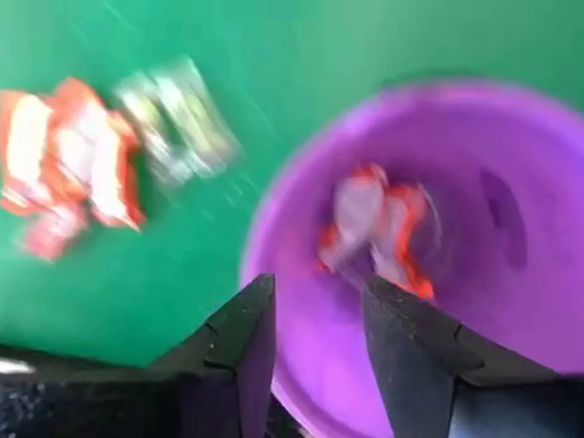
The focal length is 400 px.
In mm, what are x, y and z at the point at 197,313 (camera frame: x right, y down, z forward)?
(-74, 74, 308)

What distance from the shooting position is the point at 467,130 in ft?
0.570

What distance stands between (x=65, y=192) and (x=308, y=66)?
192 millimetres

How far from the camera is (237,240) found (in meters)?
0.296

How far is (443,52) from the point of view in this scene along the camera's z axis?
0.269m

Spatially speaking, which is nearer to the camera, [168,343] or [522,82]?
[522,82]

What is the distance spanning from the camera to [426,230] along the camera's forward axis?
265 millimetres

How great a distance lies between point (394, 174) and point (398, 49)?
91mm

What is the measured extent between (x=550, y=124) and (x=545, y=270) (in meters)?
0.093

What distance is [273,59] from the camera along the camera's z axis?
0.895 ft

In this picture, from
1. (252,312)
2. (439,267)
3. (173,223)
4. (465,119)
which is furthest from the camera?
(173,223)

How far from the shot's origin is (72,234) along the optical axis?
0.288 meters

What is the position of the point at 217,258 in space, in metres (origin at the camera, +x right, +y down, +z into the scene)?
(-0.057, 0.030, 0.299)

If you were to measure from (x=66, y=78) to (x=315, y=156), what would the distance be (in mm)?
227

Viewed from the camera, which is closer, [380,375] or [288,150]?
[380,375]

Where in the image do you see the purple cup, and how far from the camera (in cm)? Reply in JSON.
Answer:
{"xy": [573, 183], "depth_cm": 16.6}

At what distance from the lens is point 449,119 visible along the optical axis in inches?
6.26

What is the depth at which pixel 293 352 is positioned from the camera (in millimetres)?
183
